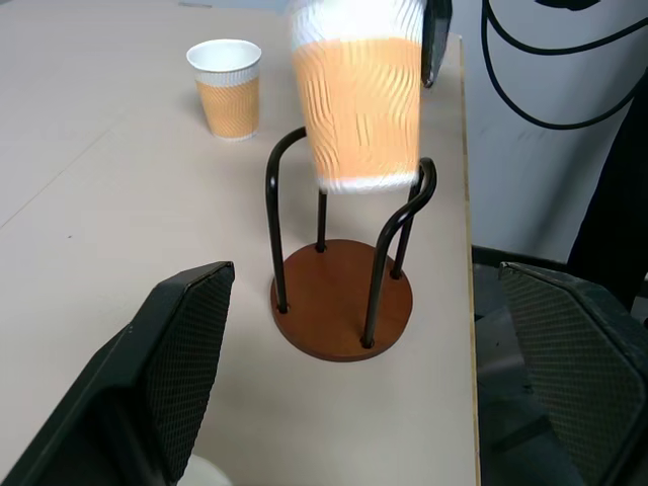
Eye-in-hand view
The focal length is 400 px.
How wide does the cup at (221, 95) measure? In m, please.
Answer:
0.058 m
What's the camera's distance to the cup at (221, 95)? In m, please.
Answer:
0.380 m
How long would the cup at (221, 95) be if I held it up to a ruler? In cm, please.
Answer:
10.0 cm
